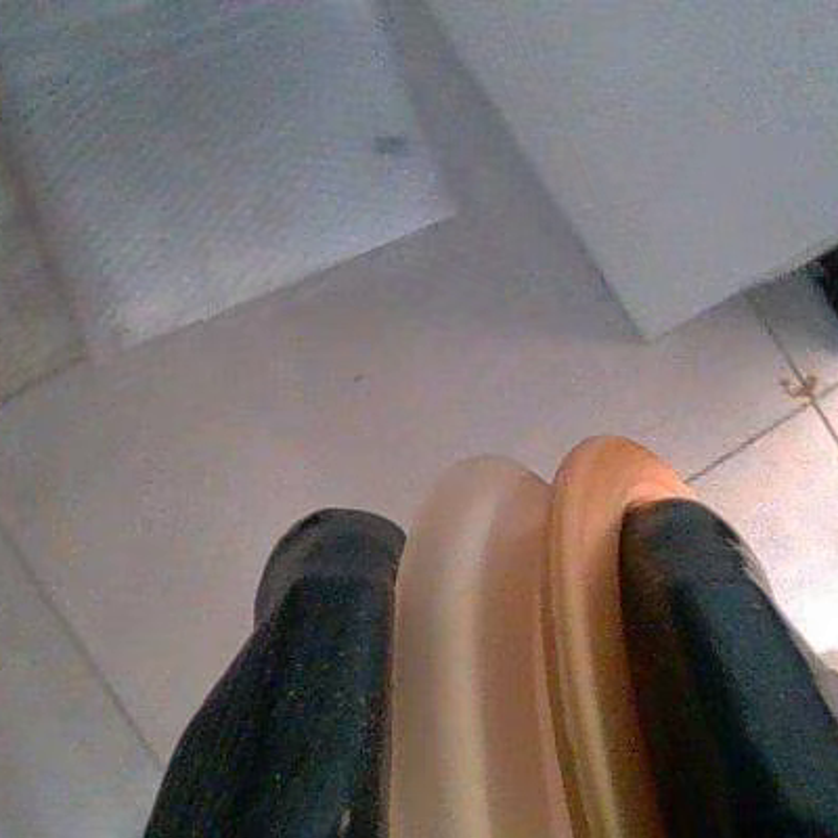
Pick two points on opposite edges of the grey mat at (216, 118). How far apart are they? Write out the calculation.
True span ≈ 29.3 cm
Endpoints: (33, 186), (392, 53)
Span in pixels = √((392 - 33)² + (186 - 53)²) = 383 px
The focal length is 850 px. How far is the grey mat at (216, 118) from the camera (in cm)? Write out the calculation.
Distance from the camera = focal length × true span / span in pixels = 850 × 29.3 / 383 = 65.0 cm
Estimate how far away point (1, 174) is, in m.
0.634
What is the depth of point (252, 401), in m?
0.649
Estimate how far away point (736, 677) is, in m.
0.062
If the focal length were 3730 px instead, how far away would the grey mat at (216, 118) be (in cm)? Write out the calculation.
Distance from the camera = focal length × true span / span in pixels = 3730 × 29.3 / 383 = 285.3 cm
